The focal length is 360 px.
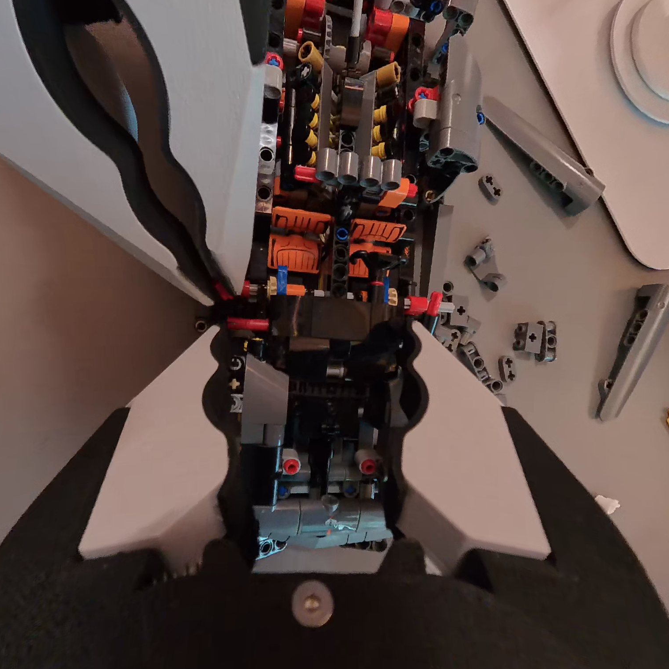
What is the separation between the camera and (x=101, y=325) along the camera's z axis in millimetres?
157

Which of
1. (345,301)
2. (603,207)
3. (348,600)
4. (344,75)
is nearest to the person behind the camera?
(348,600)

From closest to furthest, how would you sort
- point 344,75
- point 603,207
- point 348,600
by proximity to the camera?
point 348,600 → point 344,75 → point 603,207

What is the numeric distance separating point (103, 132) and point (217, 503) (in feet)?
0.28

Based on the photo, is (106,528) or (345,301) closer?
(106,528)

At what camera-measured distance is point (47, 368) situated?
15.0 centimetres

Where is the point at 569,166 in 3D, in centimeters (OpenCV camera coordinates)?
(12.9, -9.1, 21.0)

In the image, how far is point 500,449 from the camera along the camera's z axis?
79mm

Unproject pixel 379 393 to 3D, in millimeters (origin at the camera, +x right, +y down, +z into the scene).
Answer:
(18, 25, 146)

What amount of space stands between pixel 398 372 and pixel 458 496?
7.9 cm

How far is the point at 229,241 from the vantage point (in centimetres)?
10.2

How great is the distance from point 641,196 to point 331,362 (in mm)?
229

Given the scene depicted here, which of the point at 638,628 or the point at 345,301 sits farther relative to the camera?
the point at 345,301

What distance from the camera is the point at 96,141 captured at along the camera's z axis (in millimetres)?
78

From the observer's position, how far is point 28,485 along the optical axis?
14.4 cm

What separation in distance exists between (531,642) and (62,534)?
0.241 ft

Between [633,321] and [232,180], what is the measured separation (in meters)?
0.24

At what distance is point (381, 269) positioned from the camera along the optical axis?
16.0cm

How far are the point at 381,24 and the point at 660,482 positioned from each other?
0.975 feet

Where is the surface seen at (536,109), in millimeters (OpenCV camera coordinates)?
(116, -129, 222)

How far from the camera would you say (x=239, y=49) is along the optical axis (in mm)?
73

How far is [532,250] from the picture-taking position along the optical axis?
0.708 feet
